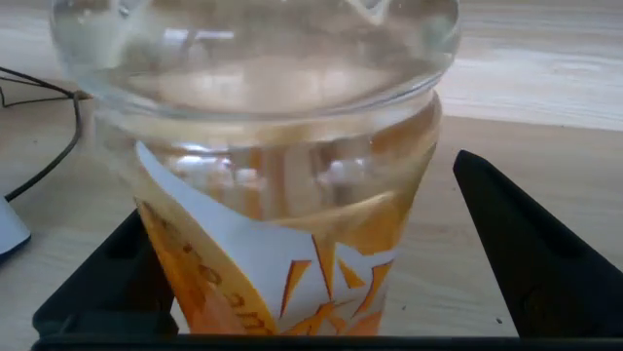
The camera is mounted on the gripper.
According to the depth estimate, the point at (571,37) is 14 inches from the camera.
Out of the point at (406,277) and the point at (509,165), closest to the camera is the point at (406,277).
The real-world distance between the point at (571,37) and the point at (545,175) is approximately 7 inches.
